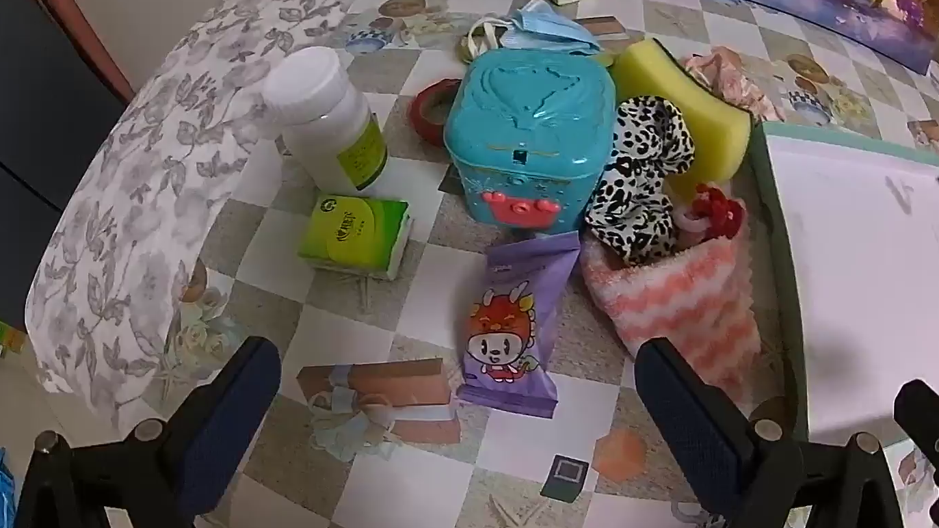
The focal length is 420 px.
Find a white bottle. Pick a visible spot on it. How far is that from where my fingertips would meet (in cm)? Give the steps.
Where the fingertips would meet: pixel (454, 329), depth ≈ 13.1 cm
White bottle: pixel (329, 125), depth ≈ 22.8 cm
Ahead = object depth − fingertip depth = 22.8 − 13.1 = 9.7 cm
Right of the fingertips ≈ -7.2 cm
Down from the fingertips ≈ -8.9 cm
Total distance = √(ahead² + right² + down²) = √(9.7² + (-7.2)² + (-8.9)²) = 15.0 cm
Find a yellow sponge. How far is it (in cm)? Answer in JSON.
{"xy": [645, 70], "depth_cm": 21.7}
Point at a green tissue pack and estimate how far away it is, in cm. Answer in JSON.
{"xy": [360, 236], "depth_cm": 24.8}
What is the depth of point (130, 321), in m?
0.274
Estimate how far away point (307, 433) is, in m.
0.217
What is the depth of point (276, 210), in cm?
30.0
